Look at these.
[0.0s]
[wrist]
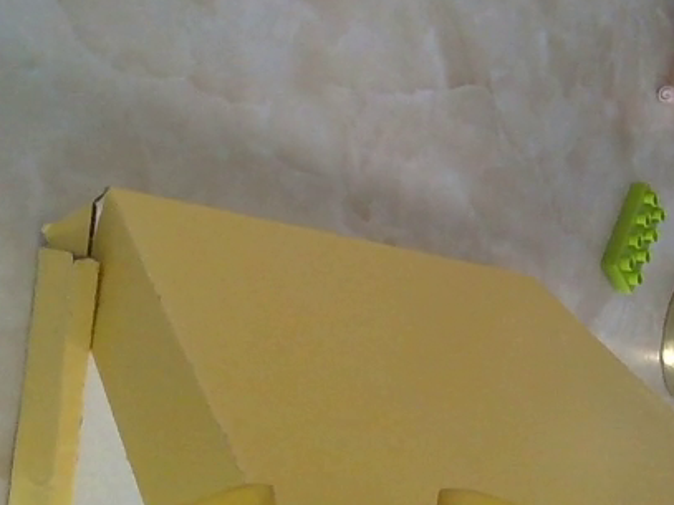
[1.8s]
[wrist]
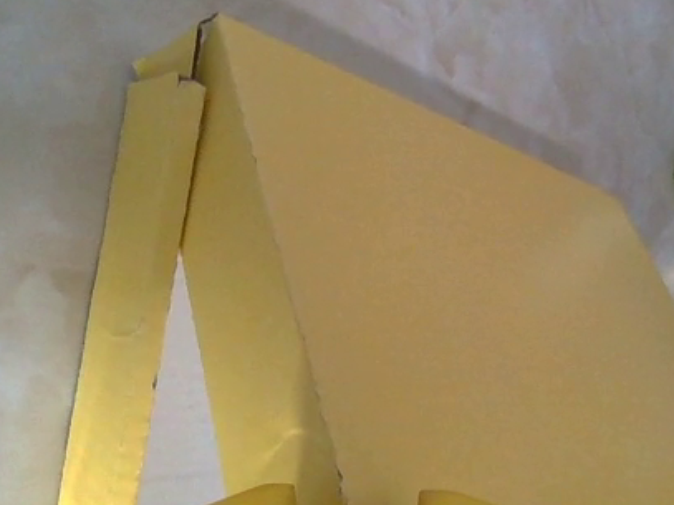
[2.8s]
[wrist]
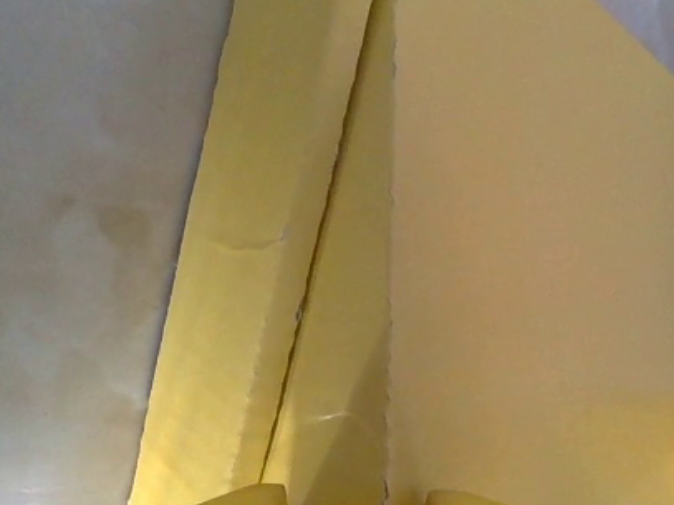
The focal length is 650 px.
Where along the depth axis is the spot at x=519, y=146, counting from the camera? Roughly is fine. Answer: 5 inches.
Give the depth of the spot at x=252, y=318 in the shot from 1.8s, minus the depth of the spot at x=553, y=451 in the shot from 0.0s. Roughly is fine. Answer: -2 inches.
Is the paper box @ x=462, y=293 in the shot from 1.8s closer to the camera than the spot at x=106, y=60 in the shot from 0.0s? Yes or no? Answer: Yes.
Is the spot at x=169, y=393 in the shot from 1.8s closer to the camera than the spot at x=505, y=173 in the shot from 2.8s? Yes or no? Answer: No.
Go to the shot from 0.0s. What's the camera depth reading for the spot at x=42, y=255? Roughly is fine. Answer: 7 inches.
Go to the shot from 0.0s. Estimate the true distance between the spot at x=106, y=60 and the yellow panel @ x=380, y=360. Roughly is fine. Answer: 4 inches.
